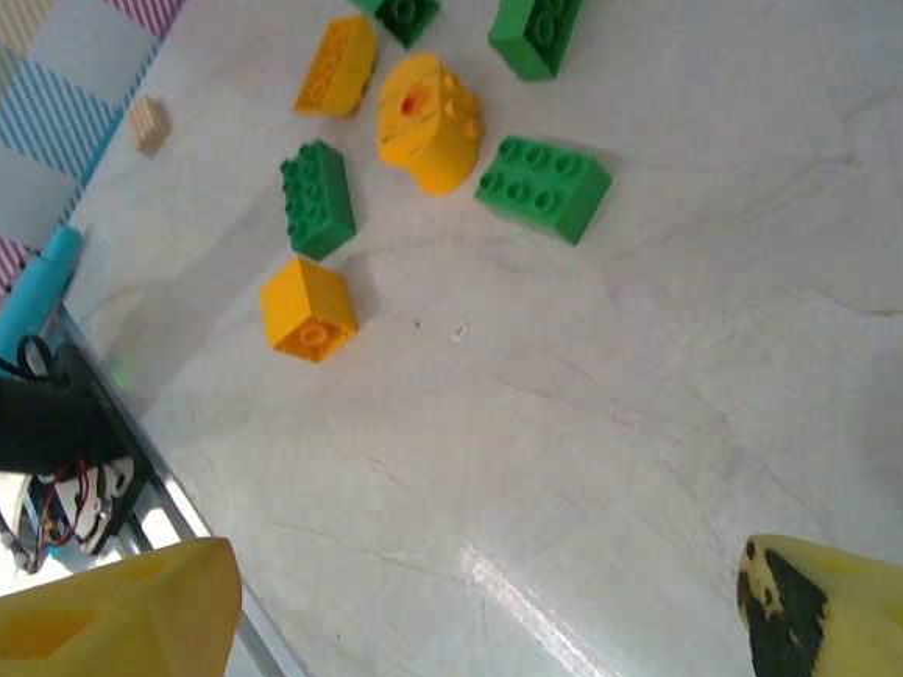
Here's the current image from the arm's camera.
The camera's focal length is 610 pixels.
* **end effector advance needed to reach the small green brick near column 317, row 194:** 265mm
* **remaining gripper advance to the green lego near column 545, row 186:** 180mm
* **the small green brick near column 317, row 194 sideways distance from gripper:** 90mm to the left
* **sideways alignment to the green lego near column 545, row 186:** 25mm to the right
